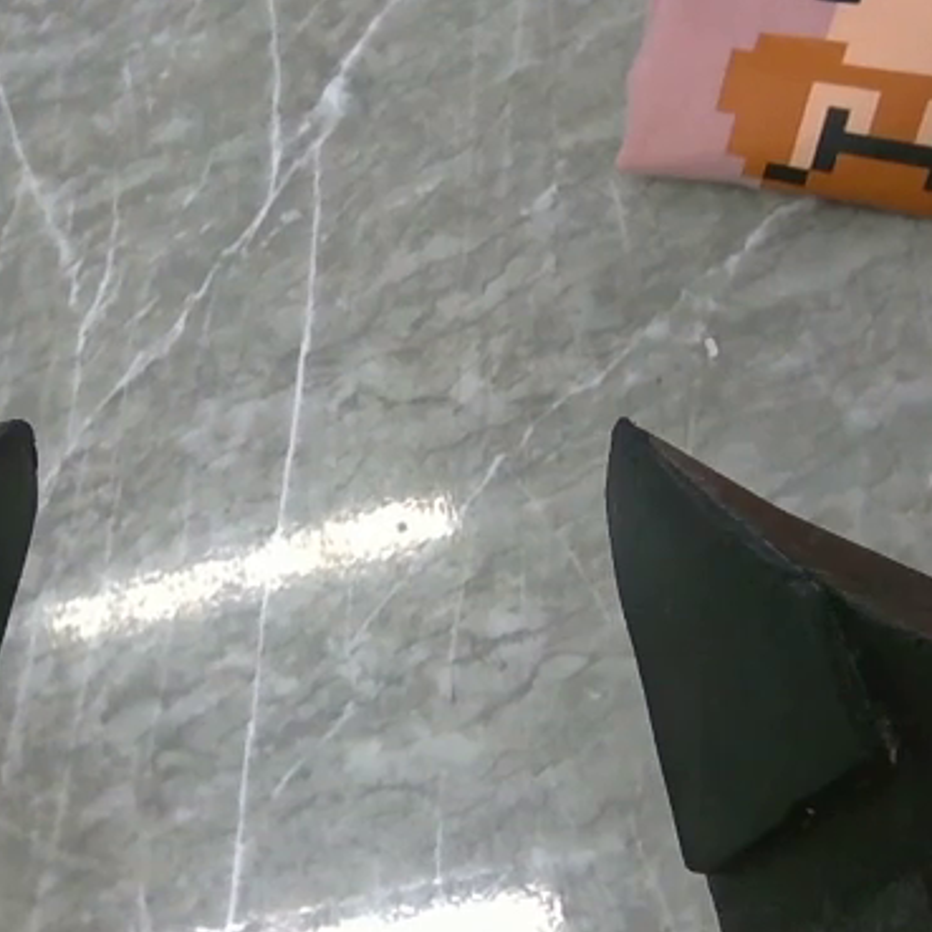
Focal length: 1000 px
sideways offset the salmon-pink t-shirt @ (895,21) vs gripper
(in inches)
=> Right 7.0 in.
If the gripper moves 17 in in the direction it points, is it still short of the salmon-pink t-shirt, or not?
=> No.
